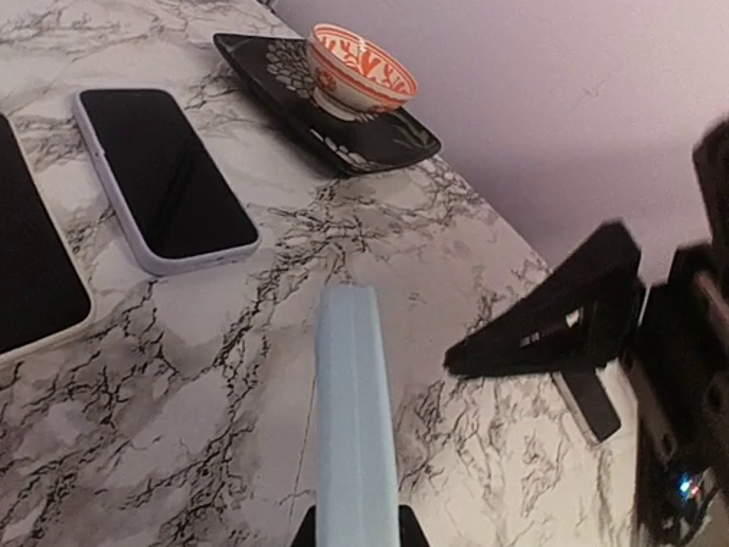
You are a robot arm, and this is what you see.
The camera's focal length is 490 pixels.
**Question:** Which is the more faraway one, point <553, 72> or point <631, 321>?
**Answer:** Point <553, 72> is more distant.

**Question:** Report the point-to-point distance between point <270, 180> and point <257, 124>.
**Answer:** Just about 6.8 cm.

**Question:** depth of point <270, 180>
**Answer:** Its depth is about 33.1 cm.

